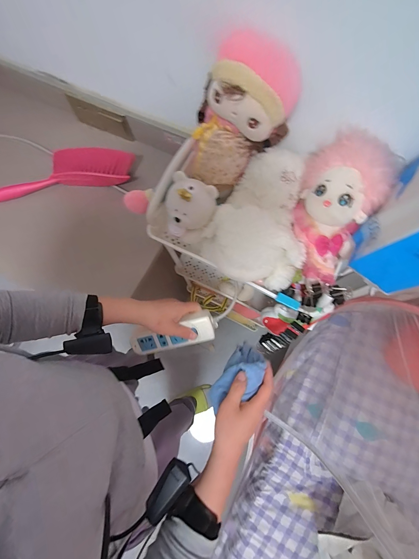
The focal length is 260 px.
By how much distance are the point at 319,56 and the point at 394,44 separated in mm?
170

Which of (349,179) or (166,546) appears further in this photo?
(349,179)

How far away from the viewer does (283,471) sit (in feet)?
2.338

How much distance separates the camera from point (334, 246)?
1.456ft

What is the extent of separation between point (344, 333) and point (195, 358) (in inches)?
30.88

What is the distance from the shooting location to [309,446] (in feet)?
2.170

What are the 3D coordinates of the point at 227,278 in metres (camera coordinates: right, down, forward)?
(0.055, -0.002, 0.801)

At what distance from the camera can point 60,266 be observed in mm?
766

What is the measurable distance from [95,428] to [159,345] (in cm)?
23.7

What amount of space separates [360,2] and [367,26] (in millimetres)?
62

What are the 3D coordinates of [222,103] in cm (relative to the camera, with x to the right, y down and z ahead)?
(1.9, -25.6, 38.1)

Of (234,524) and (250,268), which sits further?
(234,524)

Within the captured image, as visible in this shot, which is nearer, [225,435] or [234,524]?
[225,435]

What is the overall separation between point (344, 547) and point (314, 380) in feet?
1.126

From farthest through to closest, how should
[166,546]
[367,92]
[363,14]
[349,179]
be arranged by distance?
[367,92] > [363,14] > [349,179] > [166,546]

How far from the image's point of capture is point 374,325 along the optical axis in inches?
28.81

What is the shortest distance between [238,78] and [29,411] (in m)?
0.442

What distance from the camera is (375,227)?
39.0 centimetres

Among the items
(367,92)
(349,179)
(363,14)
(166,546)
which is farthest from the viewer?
(367,92)

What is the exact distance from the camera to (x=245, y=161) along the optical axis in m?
0.459

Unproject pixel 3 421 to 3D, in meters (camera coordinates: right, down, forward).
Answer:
(-0.161, 0.110, 0.204)

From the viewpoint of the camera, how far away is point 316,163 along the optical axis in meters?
0.434

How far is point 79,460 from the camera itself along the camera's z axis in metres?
0.235
